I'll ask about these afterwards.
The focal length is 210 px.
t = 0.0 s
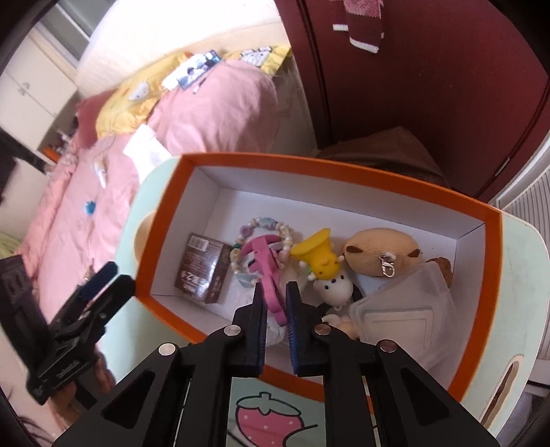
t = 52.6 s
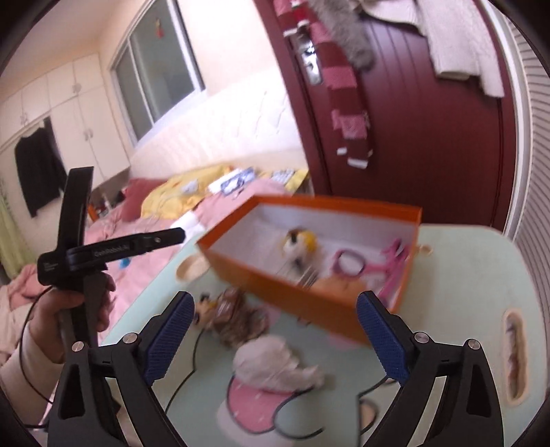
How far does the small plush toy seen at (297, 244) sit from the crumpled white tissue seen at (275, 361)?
I get 125 mm.

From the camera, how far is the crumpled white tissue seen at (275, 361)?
That's 143 mm.

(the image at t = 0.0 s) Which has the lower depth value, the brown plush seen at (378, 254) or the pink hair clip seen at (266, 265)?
The brown plush sits closer.

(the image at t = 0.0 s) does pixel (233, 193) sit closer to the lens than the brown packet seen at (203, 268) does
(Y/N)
N

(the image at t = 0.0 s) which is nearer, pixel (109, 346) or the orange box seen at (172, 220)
The orange box seen at (172, 220) is closest.

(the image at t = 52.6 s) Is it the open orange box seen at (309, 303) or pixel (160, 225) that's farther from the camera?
Pixel (160, 225) sits farther back.

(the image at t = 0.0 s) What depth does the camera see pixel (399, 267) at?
That's 105 mm.

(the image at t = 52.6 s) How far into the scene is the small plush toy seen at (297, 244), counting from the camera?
Close to 230 mm.

